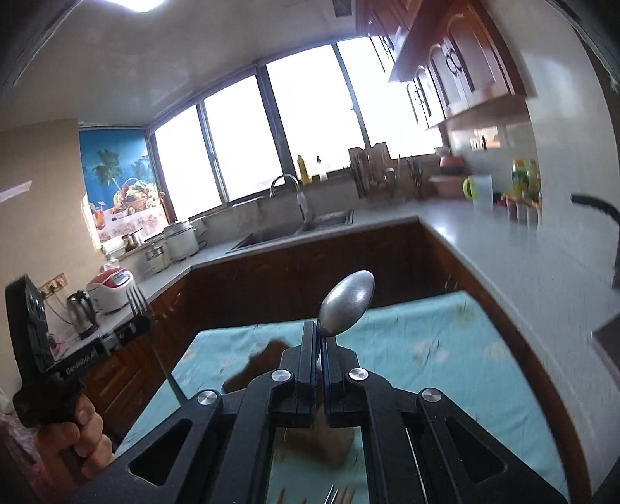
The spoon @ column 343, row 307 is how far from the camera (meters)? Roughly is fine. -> 0.11 meters from the camera.
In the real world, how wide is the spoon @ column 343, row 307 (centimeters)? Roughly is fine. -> Probably around 2 centimeters.
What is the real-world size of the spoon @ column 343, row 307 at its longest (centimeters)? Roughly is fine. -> Approximately 4 centimeters.
